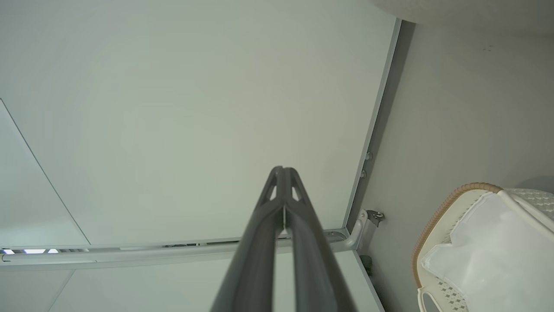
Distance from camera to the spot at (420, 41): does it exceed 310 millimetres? Yep
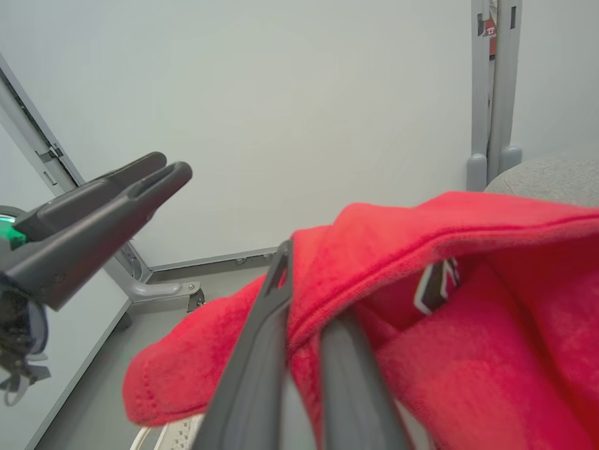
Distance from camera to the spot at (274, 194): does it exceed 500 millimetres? Yep
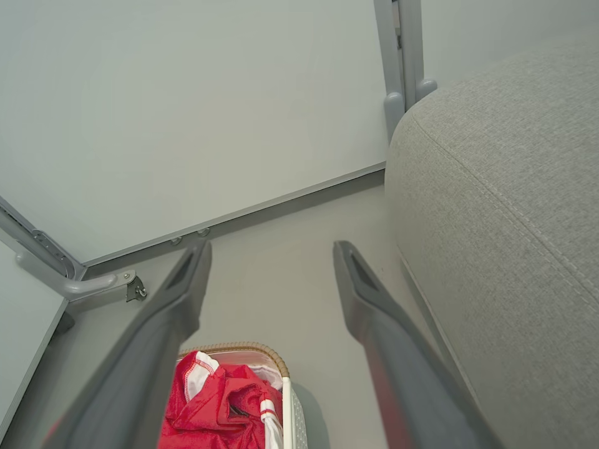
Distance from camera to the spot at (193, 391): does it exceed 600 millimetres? Nope
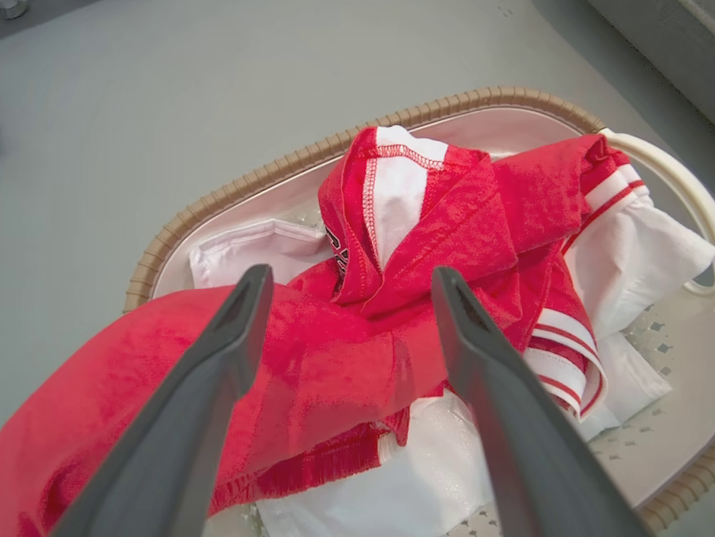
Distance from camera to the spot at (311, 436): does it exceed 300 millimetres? Nope
